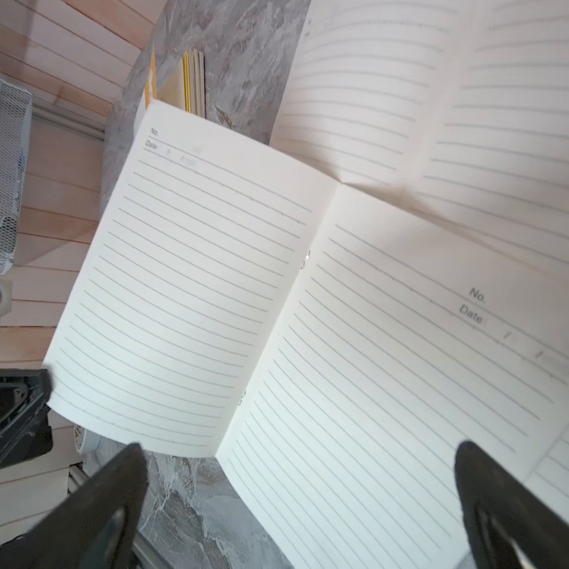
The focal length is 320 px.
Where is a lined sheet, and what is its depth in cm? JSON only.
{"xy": [208, 224], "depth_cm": 20.0}
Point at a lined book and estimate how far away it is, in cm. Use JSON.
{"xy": [303, 330], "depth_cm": 21.9}
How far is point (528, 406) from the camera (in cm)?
13.1
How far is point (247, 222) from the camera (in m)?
0.202
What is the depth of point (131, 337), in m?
0.207
